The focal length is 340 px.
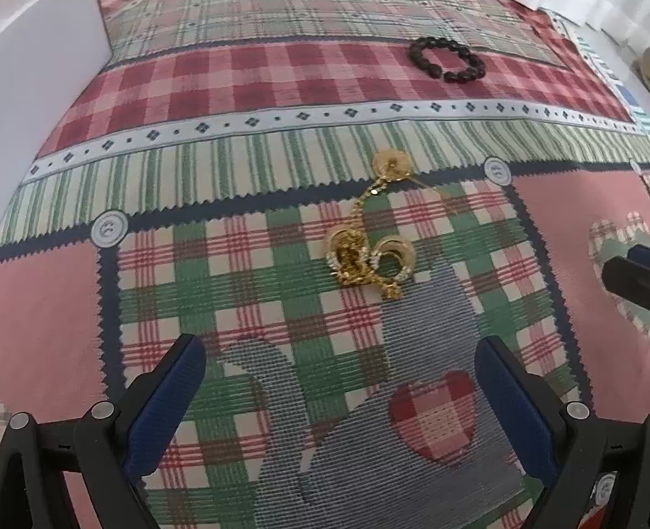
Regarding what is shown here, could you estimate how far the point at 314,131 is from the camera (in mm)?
200

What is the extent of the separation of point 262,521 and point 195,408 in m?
0.058

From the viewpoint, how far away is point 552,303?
0.562ft

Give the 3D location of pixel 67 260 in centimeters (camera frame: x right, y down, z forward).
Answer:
(-14.3, 0.0, 14.8)

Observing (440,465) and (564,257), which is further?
(564,257)

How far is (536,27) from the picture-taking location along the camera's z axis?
353mm

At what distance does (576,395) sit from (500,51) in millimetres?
348

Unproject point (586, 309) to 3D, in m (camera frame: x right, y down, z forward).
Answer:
(0.170, 0.032, 0.173)

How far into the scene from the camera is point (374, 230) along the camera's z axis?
17.7 cm

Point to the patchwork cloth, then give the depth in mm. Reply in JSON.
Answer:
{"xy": [242, 287], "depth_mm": 158}

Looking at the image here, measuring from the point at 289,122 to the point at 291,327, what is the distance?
0.128 m

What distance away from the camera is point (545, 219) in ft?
0.639

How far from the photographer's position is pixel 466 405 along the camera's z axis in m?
0.146

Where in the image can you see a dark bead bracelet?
[447,58]

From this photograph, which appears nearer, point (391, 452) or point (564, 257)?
point (391, 452)

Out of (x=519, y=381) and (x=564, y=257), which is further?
(x=564, y=257)

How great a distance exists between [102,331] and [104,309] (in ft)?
0.038

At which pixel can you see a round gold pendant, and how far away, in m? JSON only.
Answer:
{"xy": [391, 165], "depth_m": 0.191}

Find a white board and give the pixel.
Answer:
(11, 99)

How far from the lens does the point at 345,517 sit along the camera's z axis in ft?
0.387

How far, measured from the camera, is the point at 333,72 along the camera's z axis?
0.743ft
